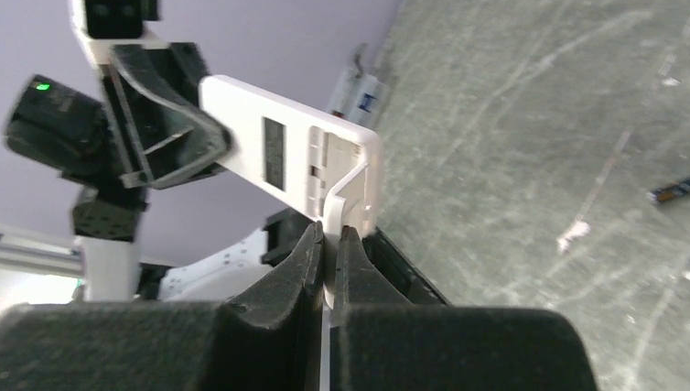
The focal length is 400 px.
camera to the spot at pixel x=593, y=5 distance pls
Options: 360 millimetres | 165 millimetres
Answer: 360 millimetres
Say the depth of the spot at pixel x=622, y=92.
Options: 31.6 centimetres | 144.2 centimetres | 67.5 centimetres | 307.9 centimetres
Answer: 31.6 centimetres
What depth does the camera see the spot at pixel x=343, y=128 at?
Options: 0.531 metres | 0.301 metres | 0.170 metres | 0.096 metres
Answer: 0.170 metres
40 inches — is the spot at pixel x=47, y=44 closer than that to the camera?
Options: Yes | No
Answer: Yes
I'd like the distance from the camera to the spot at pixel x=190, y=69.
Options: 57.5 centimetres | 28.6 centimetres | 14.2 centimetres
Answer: 28.6 centimetres
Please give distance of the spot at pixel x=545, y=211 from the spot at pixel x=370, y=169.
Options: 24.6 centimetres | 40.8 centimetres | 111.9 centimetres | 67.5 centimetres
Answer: 24.6 centimetres
